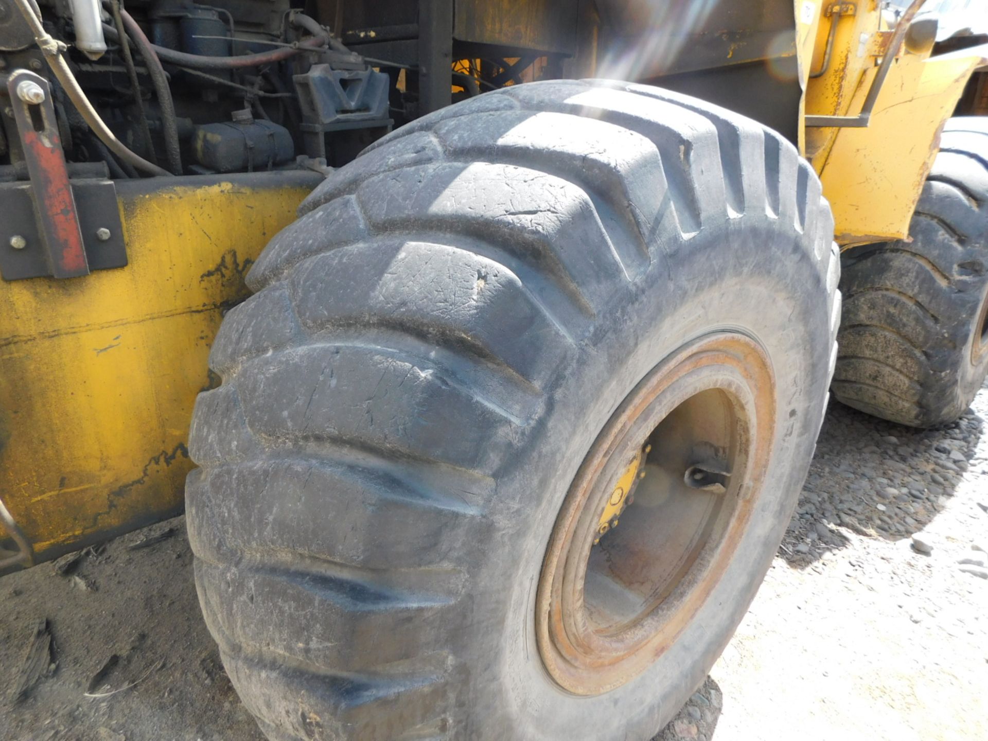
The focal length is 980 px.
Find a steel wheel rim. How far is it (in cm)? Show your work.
Location: (681, 561)
Edge pixels: (565, 689), (743, 336)
Apparent span = √((743 − 565)² + (689 − 336)²) = 395 px
True span ≈ 66.0 cm
Distance from the camera = focal length × true span ÷ apparent span = 980 × 66.0 ÷ 395 = 163.7 cm
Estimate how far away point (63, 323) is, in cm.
140.5
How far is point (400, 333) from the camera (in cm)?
117.7
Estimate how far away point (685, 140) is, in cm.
132.3
